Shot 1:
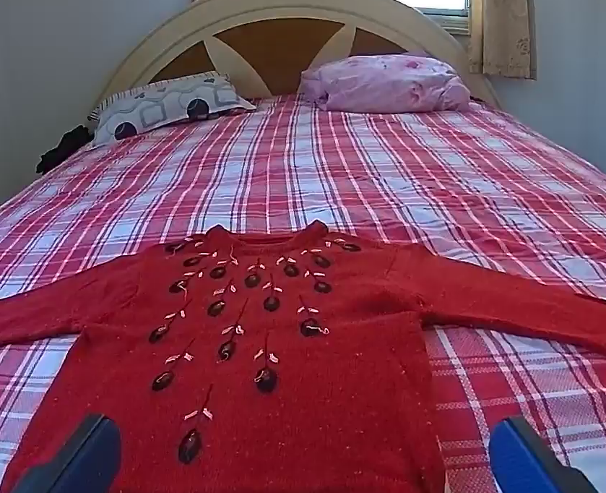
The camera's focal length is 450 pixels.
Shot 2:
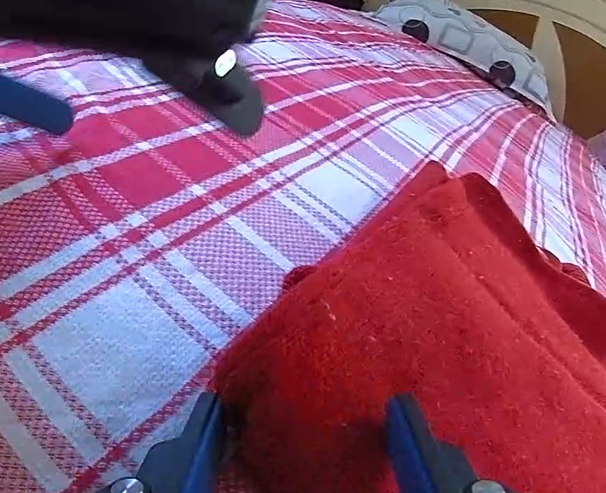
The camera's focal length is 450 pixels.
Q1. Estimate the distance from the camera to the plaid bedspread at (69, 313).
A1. The distance between the lens and the plaid bedspread at (69, 313) is 0.124 metres.

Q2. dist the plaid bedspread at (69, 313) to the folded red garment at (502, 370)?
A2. Between the plaid bedspread at (69, 313) and the folded red garment at (502, 370), the distance is 0.149 metres.

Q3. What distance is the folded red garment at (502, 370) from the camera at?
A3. The scene depth at the folded red garment at (502, 370) is 0.145 metres.

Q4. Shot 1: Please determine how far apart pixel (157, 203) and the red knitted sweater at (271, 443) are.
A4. The distance from pixel (157, 203) to the red knitted sweater at (271, 443) is 0.601 metres.

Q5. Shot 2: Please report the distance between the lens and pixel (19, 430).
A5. The distance between the lens and pixel (19, 430) is 0.090 metres.

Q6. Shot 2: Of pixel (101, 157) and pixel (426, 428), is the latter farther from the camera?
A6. no

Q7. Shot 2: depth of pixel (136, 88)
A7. The scene depth at pixel (136, 88) is 0.253 metres.

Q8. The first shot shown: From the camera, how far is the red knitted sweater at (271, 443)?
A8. In camera coordinates, the red knitted sweater at (271, 443) has a depth of 0.307 metres.

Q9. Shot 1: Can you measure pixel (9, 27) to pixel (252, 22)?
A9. The actual distance between pixel (9, 27) and pixel (252, 22) is close to 1.300 metres.

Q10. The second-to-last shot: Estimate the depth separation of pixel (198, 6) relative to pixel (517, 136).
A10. Along the depth axis, pixel (198, 6) lies beyond pixel (517, 136) by 0.582 metres.

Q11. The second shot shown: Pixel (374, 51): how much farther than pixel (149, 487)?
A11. Pixel (374, 51) is more remote from the camera than pixel (149, 487) by 0.593 metres.

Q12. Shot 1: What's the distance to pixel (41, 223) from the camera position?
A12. The distance between the lens and pixel (41, 223) is 0.803 metres.

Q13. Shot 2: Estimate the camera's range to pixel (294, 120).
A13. The range from the camera to pixel (294, 120) is 0.304 metres.

